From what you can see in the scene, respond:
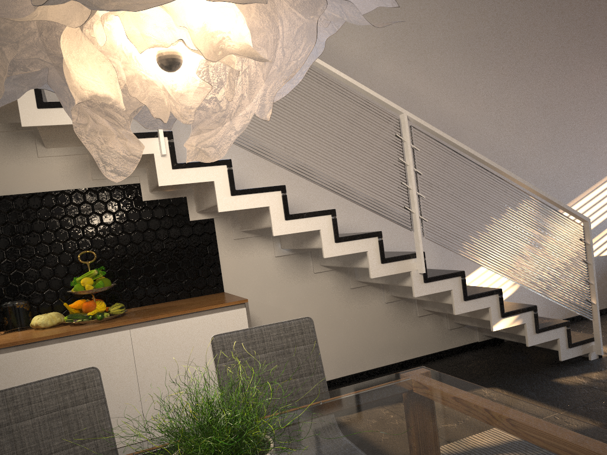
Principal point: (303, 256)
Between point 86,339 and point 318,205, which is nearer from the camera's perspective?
point 86,339

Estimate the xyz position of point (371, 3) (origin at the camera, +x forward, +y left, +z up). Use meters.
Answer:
(1.04, -0.13, 0.50)

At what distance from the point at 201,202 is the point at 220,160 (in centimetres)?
69

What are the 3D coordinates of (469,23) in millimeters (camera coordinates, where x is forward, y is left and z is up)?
(4578, -1450, 2033)

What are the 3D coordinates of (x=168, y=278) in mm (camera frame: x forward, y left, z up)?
(3608, 931, -150)

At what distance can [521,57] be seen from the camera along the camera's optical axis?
4.81m

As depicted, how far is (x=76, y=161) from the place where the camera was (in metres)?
3.40

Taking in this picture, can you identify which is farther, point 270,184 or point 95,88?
point 270,184

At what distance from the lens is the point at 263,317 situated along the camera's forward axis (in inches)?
153

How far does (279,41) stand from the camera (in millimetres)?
1136

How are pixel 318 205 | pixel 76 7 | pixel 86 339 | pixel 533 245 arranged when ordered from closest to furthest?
pixel 76 7, pixel 86 339, pixel 533 245, pixel 318 205

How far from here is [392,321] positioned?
170 inches

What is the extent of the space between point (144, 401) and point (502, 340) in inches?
127

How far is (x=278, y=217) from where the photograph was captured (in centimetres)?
298

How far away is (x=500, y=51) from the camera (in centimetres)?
471

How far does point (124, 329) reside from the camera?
2.96 m

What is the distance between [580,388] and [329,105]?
7.95 feet

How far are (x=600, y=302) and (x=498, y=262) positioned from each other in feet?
7.89

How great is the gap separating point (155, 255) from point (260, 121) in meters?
1.27

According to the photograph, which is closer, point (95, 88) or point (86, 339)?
point (95, 88)

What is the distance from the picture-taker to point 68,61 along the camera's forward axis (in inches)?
41.1

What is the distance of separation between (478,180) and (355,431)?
244cm

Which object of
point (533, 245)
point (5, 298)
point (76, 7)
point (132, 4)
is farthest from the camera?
point (533, 245)
